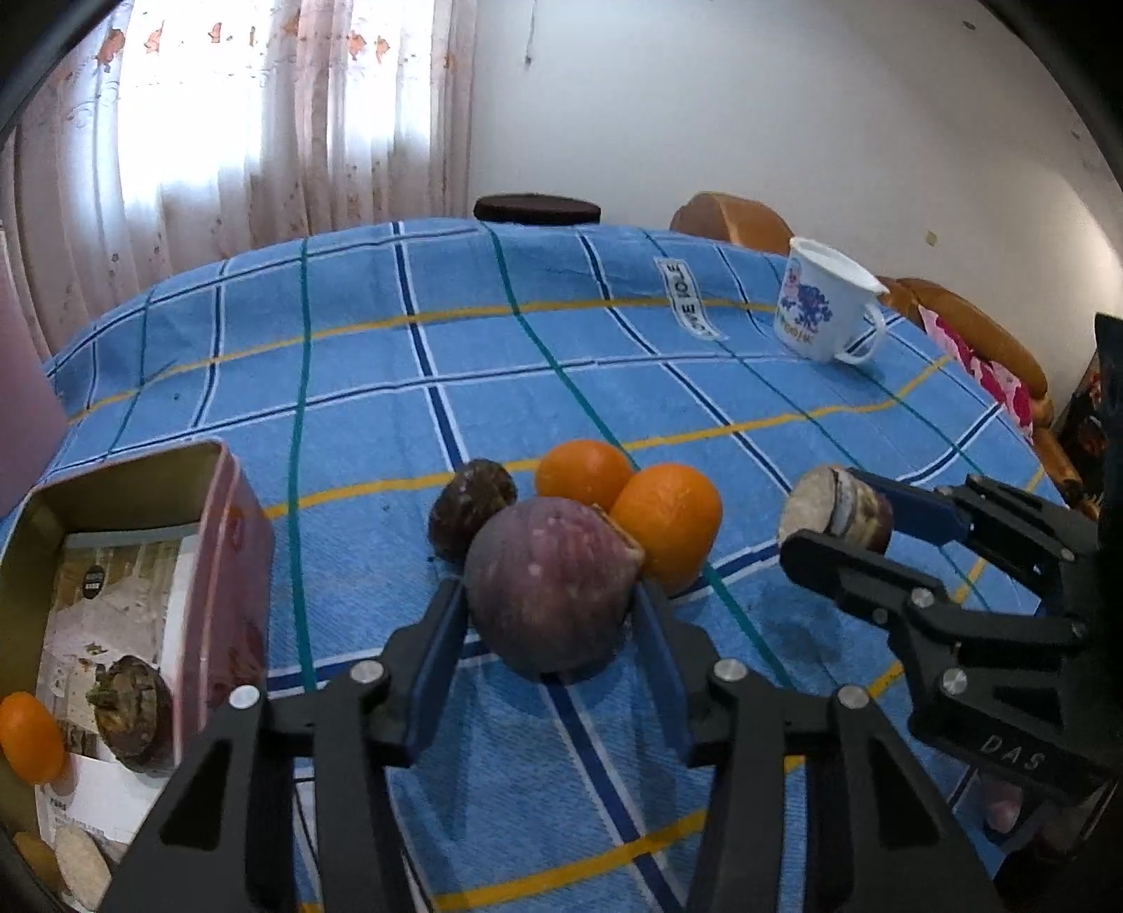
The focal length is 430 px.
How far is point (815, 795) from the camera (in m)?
0.051
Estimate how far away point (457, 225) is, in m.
0.302
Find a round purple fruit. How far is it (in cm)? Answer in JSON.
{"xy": [552, 587], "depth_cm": 10.2}
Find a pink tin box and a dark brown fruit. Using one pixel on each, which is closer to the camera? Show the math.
Pink tin box: pixel (232, 562), depth ≈ 10.9 cm
Dark brown fruit: pixel (471, 510), depth ≈ 13.4 cm
Depths: 10.9 < 13.4
Answer: pink tin box
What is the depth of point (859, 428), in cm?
25.6
